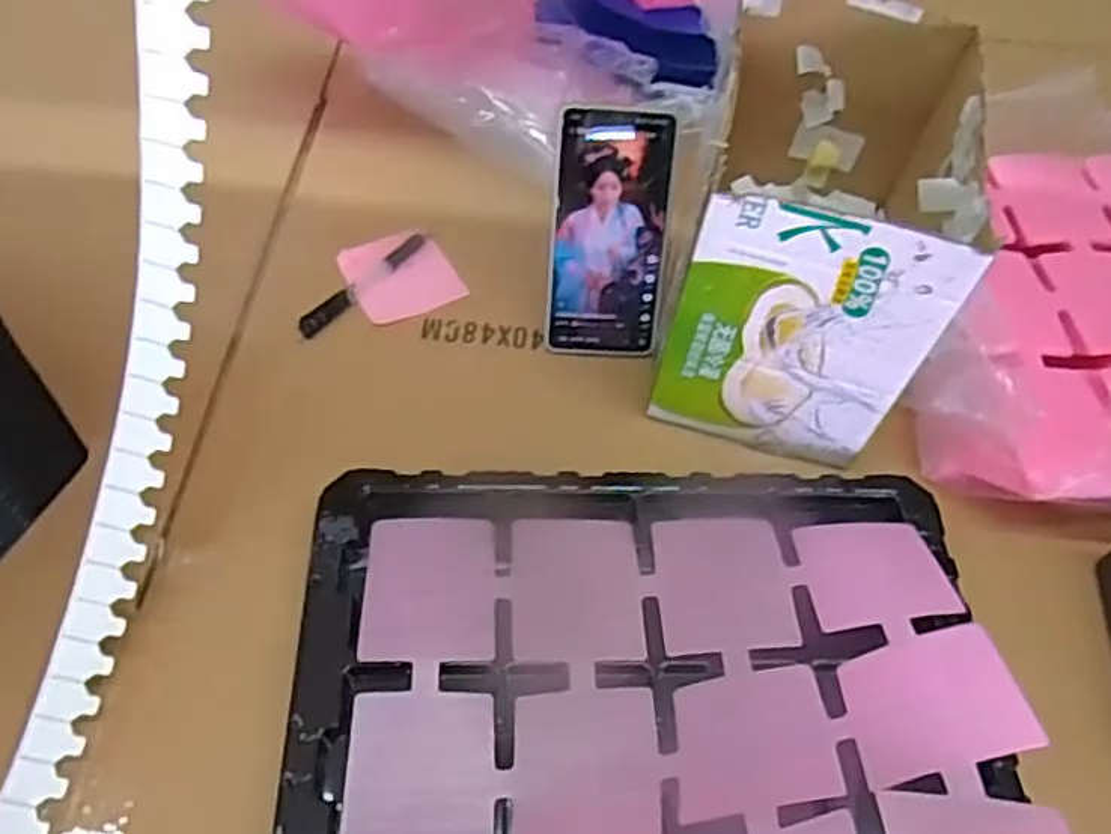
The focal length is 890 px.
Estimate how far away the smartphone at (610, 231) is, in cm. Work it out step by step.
Opposite edges: (620, 108), (599, 353)
True size across the line of sight ≈ 16.5 cm
Size in pixels = √((620 - 599)² + (353 - 108)²) = 246 px
Distance = focal length · true size / size in pixels = 890 · 16.5 / 246 = 59.7 cm
